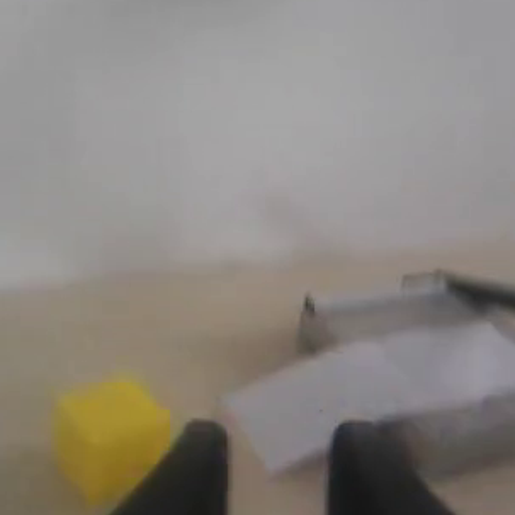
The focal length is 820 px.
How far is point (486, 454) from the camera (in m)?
0.669
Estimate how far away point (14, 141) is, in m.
0.731
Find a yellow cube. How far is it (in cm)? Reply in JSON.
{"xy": [113, 430], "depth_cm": 56.1}
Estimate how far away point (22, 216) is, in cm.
77.2
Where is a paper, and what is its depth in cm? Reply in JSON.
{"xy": [415, 371], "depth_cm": 71.7}
